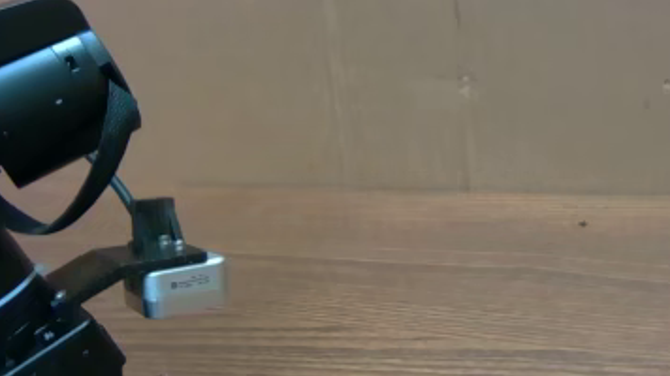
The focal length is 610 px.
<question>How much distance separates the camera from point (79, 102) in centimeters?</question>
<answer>26.6</answer>
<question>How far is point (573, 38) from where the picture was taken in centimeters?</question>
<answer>54.6</answer>
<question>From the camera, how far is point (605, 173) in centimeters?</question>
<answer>57.6</answer>
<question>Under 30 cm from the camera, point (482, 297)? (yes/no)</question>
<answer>No.</answer>
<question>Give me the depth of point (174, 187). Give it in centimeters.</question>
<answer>80.5</answer>
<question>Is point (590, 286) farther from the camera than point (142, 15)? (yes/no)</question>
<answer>No.</answer>
